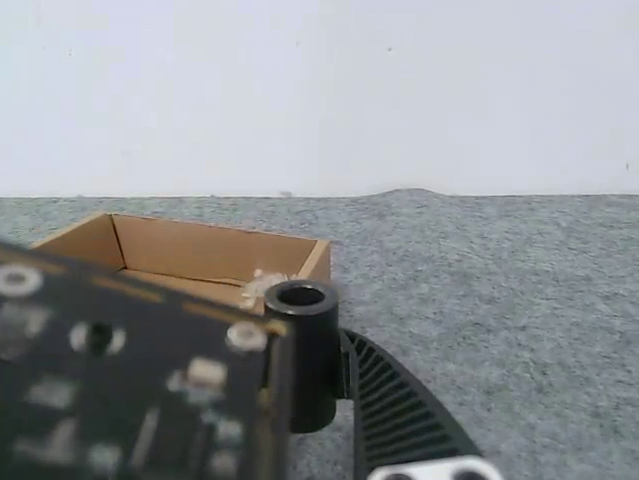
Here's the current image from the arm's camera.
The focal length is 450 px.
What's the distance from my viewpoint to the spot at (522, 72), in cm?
Approx. 38.7 centimeters

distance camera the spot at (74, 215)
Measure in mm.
Approx. 398 millimeters

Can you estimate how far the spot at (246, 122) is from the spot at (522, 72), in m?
Approx. 0.243 meters

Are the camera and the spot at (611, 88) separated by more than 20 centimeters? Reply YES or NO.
YES

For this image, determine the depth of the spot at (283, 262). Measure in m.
Approx. 0.267 meters

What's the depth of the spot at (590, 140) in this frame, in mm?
Approx. 411 millimeters

